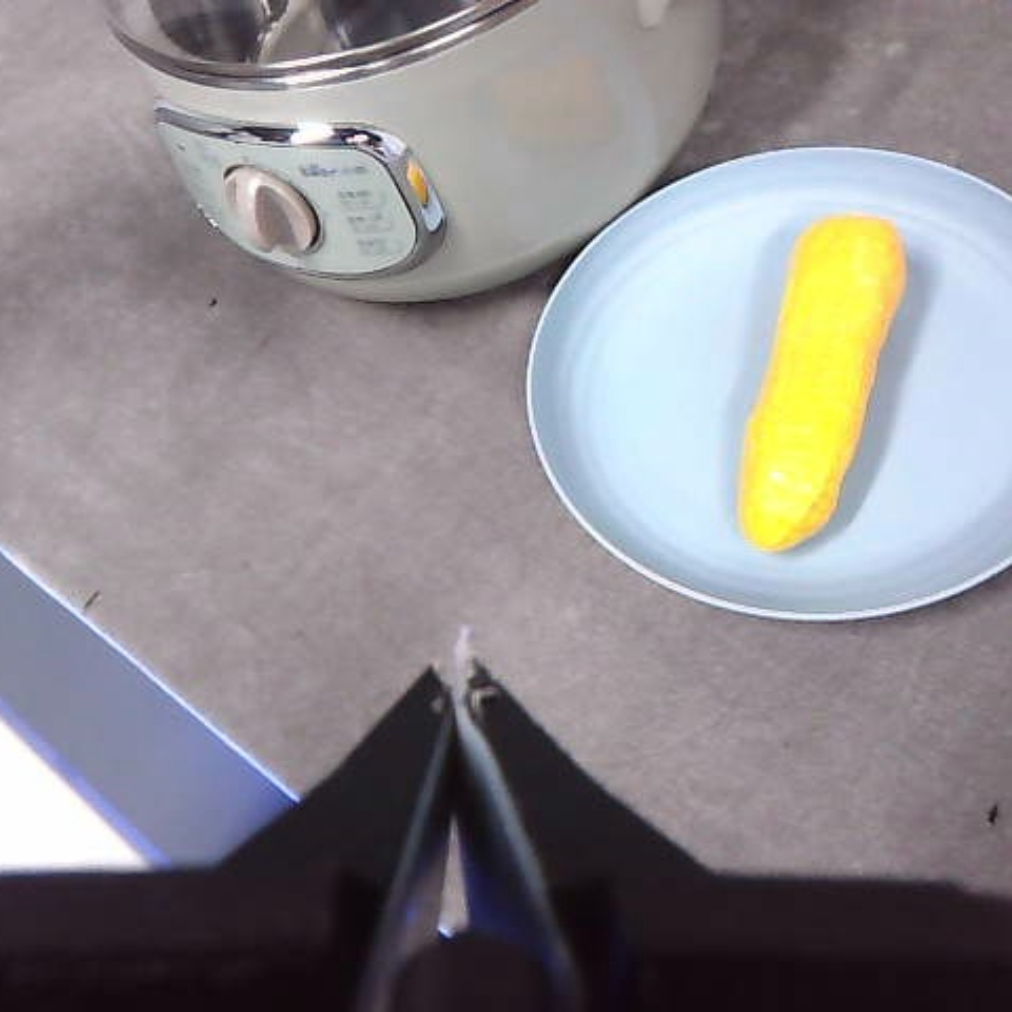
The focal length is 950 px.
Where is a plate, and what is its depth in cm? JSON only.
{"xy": [650, 422], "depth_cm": 37.0}
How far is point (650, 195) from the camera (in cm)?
42.4
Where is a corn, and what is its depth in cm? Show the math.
Location: (827, 376)
Endpoints: (775, 551), (863, 217)
Size in the image = sqrt((863 - 775)**2 + (551 - 217)**2) = 345 px
Real size ~ 12.7 cm
Depth = focal length * real size / size in the image = 950 * 12.7 / 345 = 35.0 cm
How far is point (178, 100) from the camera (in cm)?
34.7
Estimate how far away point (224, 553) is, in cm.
40.3
